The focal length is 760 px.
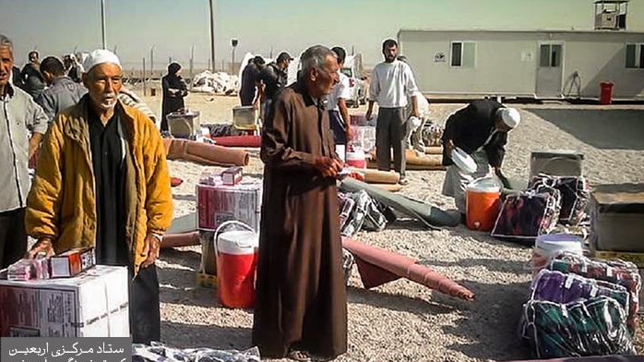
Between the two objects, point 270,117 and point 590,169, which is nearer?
point 270,117

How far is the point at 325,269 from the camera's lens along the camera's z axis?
13.9 feet

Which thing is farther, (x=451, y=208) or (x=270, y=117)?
(x=451, y=208)

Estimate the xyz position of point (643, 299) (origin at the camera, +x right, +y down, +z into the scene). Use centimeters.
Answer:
(218, 81, 515)

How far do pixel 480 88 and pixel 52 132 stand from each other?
22990 millimetres

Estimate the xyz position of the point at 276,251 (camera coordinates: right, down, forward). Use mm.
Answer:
(-255, 393, 4202)

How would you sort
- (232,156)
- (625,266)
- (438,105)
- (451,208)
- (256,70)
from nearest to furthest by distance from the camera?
(625,266) → (451,208) → (232,156) → (256,70) → (438,105)

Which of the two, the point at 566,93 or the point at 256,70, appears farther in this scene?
the point at 566,93

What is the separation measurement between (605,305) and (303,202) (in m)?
1.84

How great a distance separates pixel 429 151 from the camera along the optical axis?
40.8 feet

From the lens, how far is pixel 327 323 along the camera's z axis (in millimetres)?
4269

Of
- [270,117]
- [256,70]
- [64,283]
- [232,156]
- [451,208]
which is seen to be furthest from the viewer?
[256,70]

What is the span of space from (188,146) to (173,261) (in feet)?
17.0

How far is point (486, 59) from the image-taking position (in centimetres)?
2512

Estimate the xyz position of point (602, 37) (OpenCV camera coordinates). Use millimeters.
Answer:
(9376, -4788, 25362)

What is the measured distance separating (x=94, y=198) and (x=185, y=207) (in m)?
5.10

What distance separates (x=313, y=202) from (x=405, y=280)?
2.02 meters

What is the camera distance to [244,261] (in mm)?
5088

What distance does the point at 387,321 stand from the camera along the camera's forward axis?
16.7 ft

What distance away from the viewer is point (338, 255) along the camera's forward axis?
14.0ft

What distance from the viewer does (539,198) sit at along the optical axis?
22.9 ft

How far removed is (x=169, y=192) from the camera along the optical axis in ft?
12.1

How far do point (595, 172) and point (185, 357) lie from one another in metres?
9.44
